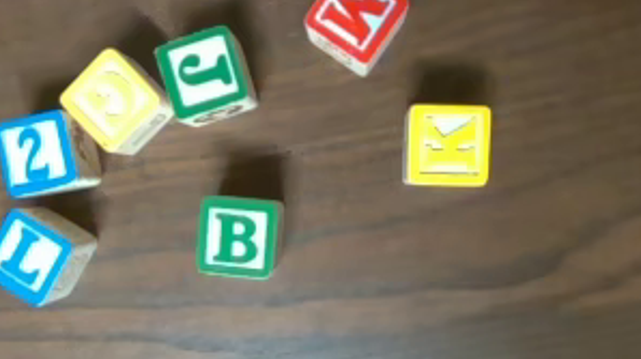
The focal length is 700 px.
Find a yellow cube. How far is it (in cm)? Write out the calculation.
Pixel: (448, 127)
Edges: (407, 144), (489, 147)
Size in the image = √((489 − 407)² + (147 − 144)²) = 82 px
Actual size ≈ 3.1 cm
Depth = focal length × actual size ÷ size in the image = 700 × 3.1 ÷ 82 = 26.5 cm
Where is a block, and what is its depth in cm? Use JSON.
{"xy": [353, 22], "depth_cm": 26.4}
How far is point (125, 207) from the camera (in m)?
0.308
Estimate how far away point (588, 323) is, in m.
0.297
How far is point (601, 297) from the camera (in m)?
0.296
